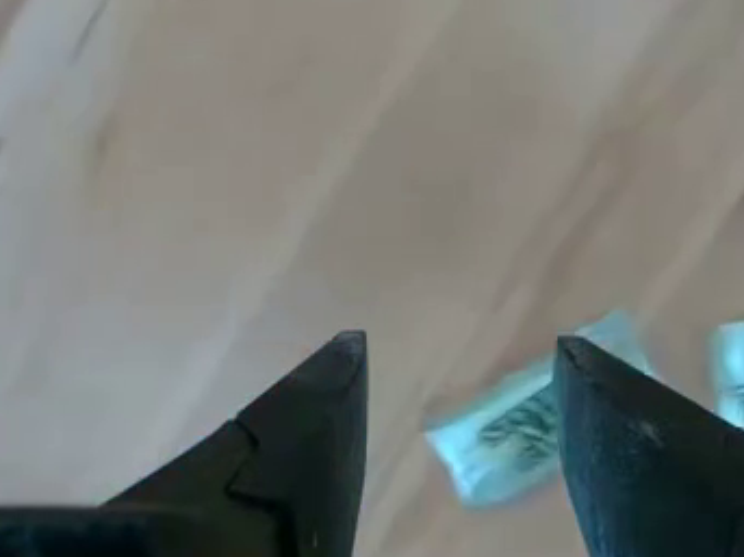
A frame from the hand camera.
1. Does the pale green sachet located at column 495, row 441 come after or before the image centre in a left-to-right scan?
after
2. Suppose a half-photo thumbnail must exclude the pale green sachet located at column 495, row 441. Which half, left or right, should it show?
left
